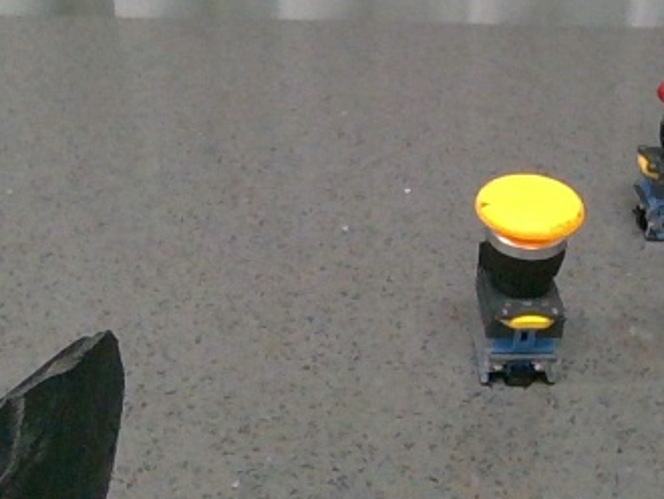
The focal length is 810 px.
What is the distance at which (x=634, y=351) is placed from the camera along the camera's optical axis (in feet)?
1.071

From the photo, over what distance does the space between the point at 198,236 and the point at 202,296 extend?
49 mm

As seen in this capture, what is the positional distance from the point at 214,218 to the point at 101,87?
0.690 feet

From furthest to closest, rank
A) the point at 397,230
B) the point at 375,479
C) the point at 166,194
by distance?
the point at 166,194 → the point at 397,230 → the point at 375,479

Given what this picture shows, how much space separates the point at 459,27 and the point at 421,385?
44.9 cm

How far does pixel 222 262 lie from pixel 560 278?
15.8 centimetres

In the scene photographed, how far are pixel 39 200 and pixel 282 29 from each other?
0.315m

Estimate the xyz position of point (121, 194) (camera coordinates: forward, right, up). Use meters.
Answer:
(0.443, -0.114, 0.031)

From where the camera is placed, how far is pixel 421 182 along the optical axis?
0.446m

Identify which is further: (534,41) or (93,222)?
(534,41)

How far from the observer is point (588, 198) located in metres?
0.428

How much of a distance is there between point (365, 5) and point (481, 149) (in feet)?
0.901

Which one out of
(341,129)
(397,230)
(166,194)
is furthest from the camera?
(341,129)

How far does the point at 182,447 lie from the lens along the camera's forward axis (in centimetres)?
29.0

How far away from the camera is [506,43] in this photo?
0.645m

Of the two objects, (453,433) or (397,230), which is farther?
(397,230)

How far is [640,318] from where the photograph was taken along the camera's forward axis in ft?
1.127

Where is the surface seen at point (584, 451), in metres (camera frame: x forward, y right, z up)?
(0.283, 0.088, -0.070)

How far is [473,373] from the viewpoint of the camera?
0.319 metres

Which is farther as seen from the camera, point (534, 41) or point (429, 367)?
point (534, 41)

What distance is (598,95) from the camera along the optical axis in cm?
54.5

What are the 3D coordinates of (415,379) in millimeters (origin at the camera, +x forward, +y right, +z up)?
(316, 33, -50)

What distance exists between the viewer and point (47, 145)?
49.5 centimetres
